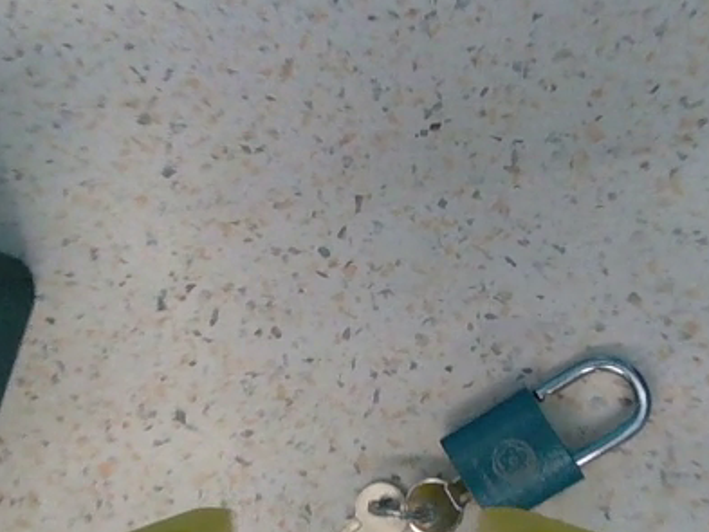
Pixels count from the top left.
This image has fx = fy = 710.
Prompt: Locate a small silver key and estimate the distance from the camera (centimeters).
Response: (359,527), 18 cm

Prompt: Does the gap between the lens and the padlock at (515,457) exceed 30 cm? (yes/no)
Response: no

Prompt: Report the depth value at the speckled table at (309,58). In centimeters, please. No need to be exact. Answer in a sentence.
Response: Along the camera's viewing axis, the speckled table at (309,58) is 19 cm out.

Prompt: what is distance of the point at (424,132) to the camera
In centimeters, please. No need to be exact. Answer in a sentence.
Response: The point at (424,132) is at a depth of 18 cm.

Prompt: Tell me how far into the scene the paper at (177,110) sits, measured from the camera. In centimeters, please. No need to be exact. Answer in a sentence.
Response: I don't see the paper anywhere in the frame.

Prompt: What's the camera's distance to the point at (460,480)? In centimeters, please. No need to be exact. Answer in a sentence.
Response: The camera sees the point at (460,480) at a depth of 17 cm.

